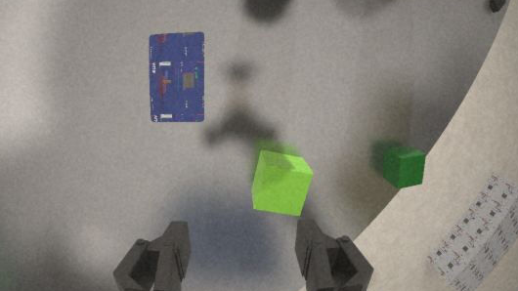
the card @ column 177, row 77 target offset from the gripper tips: left: 2 inches / up: 4 inches / forward: 4 inches
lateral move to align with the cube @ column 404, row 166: right: 6 inches
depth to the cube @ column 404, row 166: 9 inches
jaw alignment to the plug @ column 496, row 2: right: 14 inches / up: 9 inches
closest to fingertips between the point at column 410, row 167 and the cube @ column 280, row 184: the cube @ column 280, row 184
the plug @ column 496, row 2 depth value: 8 inches
